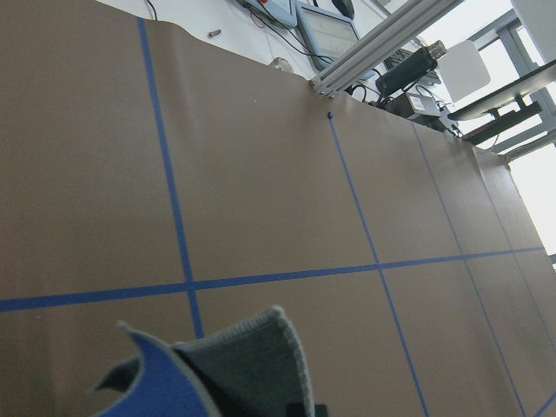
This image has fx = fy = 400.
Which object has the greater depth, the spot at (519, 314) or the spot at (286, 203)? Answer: spot at (519, 314)
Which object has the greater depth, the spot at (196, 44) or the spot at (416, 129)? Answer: spot at (416, 129)
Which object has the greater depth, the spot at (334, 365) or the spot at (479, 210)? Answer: spot at (479, 210)
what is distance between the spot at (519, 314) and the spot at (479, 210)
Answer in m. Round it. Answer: 0.32
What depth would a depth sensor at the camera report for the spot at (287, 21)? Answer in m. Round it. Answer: 1.03
